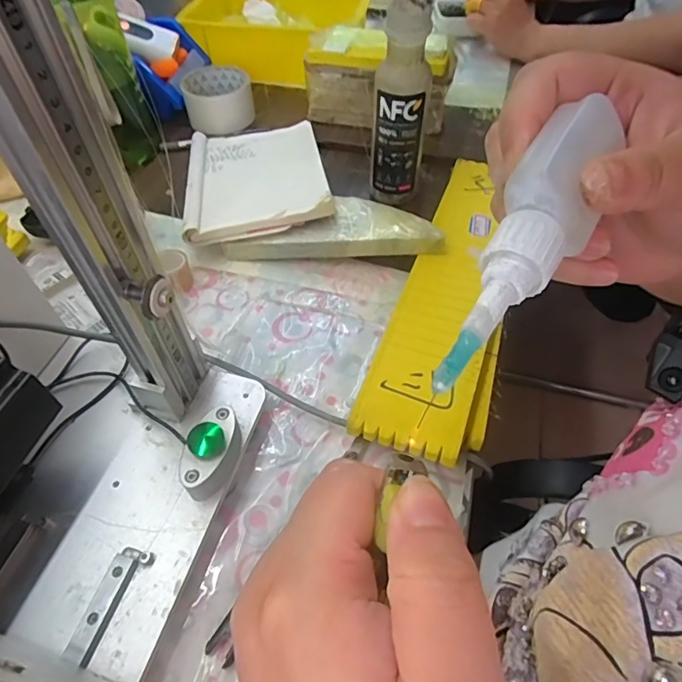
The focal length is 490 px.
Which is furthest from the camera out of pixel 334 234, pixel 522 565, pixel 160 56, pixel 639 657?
pixel 160 56

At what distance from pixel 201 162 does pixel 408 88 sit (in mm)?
241

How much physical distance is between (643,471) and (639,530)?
0.034 meters

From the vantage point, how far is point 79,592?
0.283 meters

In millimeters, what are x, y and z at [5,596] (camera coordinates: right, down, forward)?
(-194, 148, 281)

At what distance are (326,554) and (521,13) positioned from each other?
77.0 cm

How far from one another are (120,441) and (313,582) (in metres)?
0.270

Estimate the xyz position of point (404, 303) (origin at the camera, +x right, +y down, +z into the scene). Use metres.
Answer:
(0.053, -0.032, 0.409)

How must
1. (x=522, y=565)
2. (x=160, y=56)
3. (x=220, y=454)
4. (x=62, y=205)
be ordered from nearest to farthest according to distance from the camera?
(x=62, y=205), (x=522, y=565), (x=220, y=454), (x=160, y=56)

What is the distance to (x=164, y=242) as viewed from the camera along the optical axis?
19.52 inches

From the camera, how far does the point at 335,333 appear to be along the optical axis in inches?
16.54

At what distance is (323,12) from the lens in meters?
0.676

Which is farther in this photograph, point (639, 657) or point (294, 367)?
point (294, 367)

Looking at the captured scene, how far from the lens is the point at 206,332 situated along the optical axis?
41.8 centimetres

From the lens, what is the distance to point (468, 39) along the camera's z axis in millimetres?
694

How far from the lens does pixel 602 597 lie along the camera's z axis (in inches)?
7.69

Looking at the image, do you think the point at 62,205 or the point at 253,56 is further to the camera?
the point at 253,56

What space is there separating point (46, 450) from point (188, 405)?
98 millimetres

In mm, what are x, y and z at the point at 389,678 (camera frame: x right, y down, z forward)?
(10, 71, 102)

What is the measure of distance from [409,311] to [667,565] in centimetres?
25.9

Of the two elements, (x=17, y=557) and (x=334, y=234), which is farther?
(x=334, y=234)

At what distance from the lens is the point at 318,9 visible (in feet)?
2.224

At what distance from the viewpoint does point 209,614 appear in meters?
0.292
